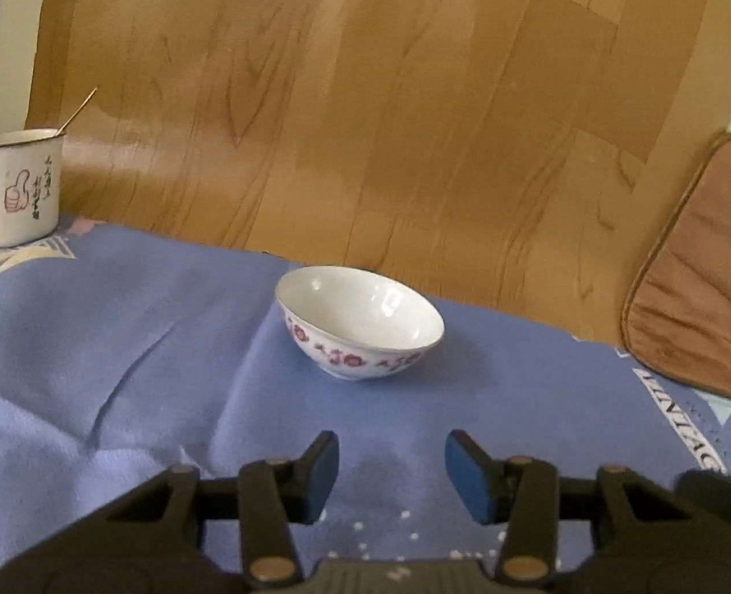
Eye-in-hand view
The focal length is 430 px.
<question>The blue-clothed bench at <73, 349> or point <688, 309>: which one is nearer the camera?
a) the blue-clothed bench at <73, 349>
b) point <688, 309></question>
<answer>a</answer>
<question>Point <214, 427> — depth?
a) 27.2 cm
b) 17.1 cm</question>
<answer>b</answer>
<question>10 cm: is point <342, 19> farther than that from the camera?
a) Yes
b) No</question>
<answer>a</answer>
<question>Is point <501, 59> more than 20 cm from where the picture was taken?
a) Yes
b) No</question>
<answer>a</answer>
